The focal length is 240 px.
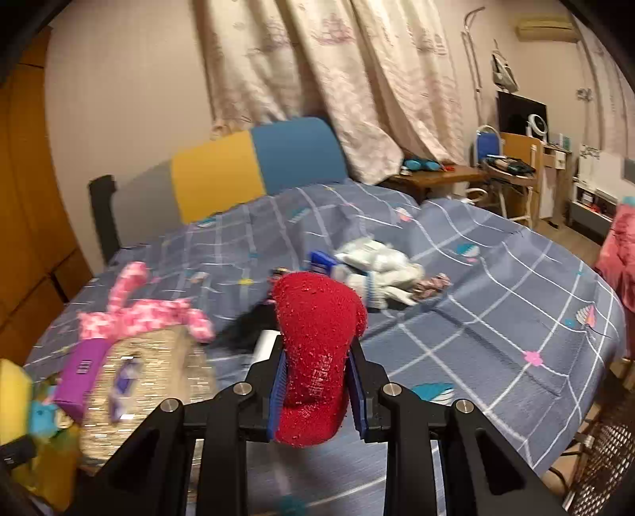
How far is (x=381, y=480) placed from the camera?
150 millimetres

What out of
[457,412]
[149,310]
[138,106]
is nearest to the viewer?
[457,412]

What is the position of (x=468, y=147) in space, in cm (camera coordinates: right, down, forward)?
(117.4, -99.7, 140.3)

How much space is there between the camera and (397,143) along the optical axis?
103.6 cm

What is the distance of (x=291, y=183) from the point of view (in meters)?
0.98

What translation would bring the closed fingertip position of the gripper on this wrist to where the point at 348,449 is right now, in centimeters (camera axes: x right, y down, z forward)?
(3.0, 12.3, 5.6)

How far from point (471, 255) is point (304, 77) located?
1.07 meters

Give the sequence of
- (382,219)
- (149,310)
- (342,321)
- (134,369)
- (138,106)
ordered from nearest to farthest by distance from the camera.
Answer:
(342,321) < (134,369) < (149,310) < (382,219) < (138,106)

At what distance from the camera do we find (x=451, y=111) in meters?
1.05

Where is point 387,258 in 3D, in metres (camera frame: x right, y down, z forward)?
(0.117, -0.031, 0.385)

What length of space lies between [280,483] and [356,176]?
1121 millimetres

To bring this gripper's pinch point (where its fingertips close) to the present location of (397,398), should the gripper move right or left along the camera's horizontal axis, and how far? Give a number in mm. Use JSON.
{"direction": "right", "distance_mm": 27}

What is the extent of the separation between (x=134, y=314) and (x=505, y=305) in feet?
1.74

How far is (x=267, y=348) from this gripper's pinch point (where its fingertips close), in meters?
0.16

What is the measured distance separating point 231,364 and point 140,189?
102.8 centimetres

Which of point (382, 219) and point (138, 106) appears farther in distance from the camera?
point (138, 106)

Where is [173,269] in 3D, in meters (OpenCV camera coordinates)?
(-0.415, -0.025, 0.629)

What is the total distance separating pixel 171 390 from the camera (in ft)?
0.51

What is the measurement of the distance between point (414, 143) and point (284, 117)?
0.64 metres

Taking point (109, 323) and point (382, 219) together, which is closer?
point (109, 323)

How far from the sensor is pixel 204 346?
0.32 m

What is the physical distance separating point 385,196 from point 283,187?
18.33 inches

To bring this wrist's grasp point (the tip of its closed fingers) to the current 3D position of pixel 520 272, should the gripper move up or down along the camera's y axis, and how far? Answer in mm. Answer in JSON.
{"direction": "up", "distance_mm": 48}

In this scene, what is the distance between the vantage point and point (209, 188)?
91.2 cm

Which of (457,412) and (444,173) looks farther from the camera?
(444,173)

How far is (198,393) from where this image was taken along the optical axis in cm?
18.7

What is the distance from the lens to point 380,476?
0.506 ft
